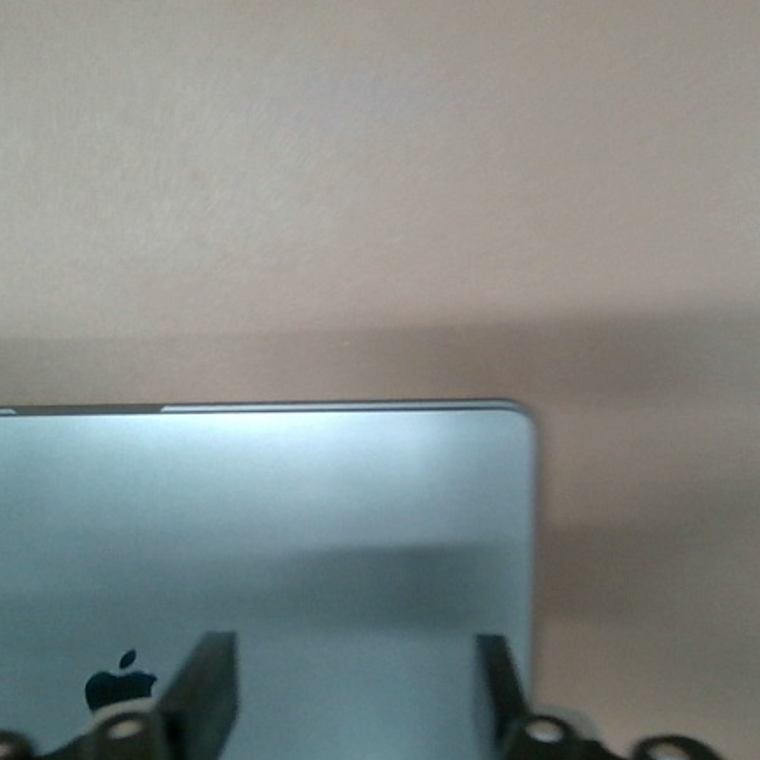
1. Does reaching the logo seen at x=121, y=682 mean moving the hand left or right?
left
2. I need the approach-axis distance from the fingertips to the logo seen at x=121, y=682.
approximately 9.0 centimeters
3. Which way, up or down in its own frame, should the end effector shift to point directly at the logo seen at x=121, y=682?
down
